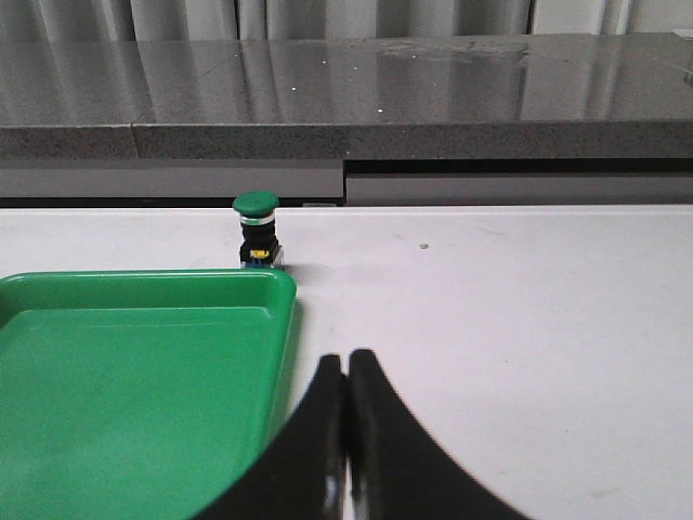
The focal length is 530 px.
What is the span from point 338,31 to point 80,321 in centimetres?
89.3

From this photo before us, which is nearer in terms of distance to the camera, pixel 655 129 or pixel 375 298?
pixel 375 298

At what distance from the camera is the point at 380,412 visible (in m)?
0.087

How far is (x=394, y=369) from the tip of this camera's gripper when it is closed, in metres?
0.265

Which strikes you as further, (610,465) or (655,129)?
(655,129)

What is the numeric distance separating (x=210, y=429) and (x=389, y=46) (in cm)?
79.0

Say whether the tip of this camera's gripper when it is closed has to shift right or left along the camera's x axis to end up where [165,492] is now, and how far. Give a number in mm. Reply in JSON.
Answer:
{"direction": "left", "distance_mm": 100}

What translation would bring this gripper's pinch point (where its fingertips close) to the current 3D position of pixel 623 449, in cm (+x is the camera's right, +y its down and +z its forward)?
(16.0, 8.5, 19.7)

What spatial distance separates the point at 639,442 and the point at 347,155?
37.2 centimetres

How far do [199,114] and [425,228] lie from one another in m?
0.280

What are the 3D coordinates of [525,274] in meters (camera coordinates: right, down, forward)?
(0.162, 0.024, 0.476)

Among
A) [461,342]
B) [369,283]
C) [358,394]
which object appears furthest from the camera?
[369,283]

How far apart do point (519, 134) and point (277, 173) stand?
0.261 metres

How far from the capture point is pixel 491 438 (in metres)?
0.321

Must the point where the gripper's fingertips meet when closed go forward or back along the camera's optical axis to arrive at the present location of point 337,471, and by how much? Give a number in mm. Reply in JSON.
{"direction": "back", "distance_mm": 44}

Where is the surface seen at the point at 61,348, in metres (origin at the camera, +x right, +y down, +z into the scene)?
(-0.210, 0.075, 0.400)

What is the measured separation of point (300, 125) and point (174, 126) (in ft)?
0.434

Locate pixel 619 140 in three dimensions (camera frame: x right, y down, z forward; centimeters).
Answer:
(28.3, -10.9, 54.9)

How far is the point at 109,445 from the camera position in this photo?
0.322 meters

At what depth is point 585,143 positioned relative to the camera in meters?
0.552

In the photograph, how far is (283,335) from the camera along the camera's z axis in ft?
1.221

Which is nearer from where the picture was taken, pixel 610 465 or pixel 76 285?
pixel 610 465

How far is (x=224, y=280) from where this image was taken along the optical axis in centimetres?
43.5

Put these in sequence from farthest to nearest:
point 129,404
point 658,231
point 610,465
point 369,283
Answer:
point 658,231
point 369,283
point 129,404
point 610,465

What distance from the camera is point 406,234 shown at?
0.544m

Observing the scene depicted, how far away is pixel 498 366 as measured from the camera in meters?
0.375

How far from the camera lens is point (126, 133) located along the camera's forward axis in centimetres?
56.9
